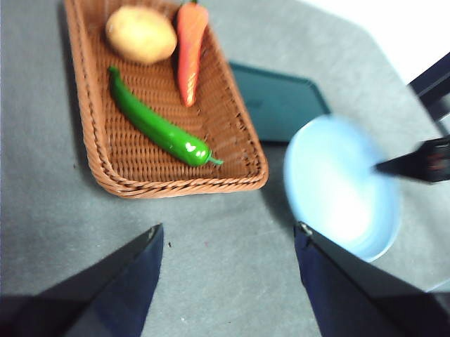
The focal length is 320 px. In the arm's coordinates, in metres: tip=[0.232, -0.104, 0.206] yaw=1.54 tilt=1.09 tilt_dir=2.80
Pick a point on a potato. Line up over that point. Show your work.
Potato: pixel (141, 34)
Where the gripper would land: (115, 323)
Gap right in the image ≈ -0.049 m, ignoring height (the point only appears right of the landing spot because of the viewpoint)
Gap up in the image ≈ 0.284 m
Image right, in the arm's axes = (cos(yaw), sin(yaw)) = (cos(1.54), sin(1.54)) = (0.031, 1.000)
Image up, in the arm's axes = (-sin(yaw), cos(yaw)) = (-1.000, 0.031)
Move = gap right × image right + gap up × image up = -0.049 × (0.031, 1.000) + 0.284 × (-1.000, 0.031) = (-0.286, -0.040) m
Goal = tip + move = (0.232, -0.104) + (-0.286, -0.040) = (-0.054, -0.144) m
Length of the move = √((-0.286)² + (-0.040)²) = 0.289 m
Lined up before moving (within 0.02 m)? 0.289 ≥ 0.02, so no
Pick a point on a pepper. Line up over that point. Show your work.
Pepper: pixel (158, 128)
Where the gripper would land: (115, 323)
Gap right in the image ≈ -0.005 m, ignoring height (the point only appears right of the landing spot because of the viewpoint)
Gap up in the image ≈ 0.184 m
Image right, in the arm's axes = (cos(yaw), sin(yaw)) = (cos(1.54), sin(1.54)) = (0.031, 1.000)
Image up, in the arm's axes = (-sin(yaw), cos(yaw)) = (-1.000, 0.031)
Move = gap right × image right + gap up × image up = -0.005 × (0.031, 1.000) + 0.184 × (-1.000, 0.031) = (-0.184, 0.001) m
Goal = tip + move = (0.232, -0.104) + (-0.184, 0.001) = (0.048, -0.103) m
Length of the move = √((-0.184)² + 0.001²) = 0.184 m
Lined up before moving (within 0.02 m)? 0.184 ≥ 0.02, so no
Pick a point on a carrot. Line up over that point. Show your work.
Carrot: pixel (190, 49)
Where the gripper would land: (115, 323)
Gap right in the image ≈ 0.014 m
Gap up in the image ≈ 0.315 m
Image right, in the arm's axes = (cos(yaw), sin(yaw)) = (cos(1.54), sin(1.54)) = (0.031, 1.000)
Image up, in the arm's axes = (-sin(yaw), cos(yaw)) = (-1.000, 0.031)
Move = gap right × image right + gap up × image up = 0.014 × (0.031, 1.000) + 0.315 × (-1.000, 0.031) = (-0.315, 0.024) m
Goal = tip + move = (0.232, -0.104) + (-0.315, 0.024) = (-0.083, -0.080) m
Length of the move = √((-0.315)² + 0.024²) = 0.316 m
Lined up before moving (within 0.02 m)? 0.316 ≥ 0.02, so no
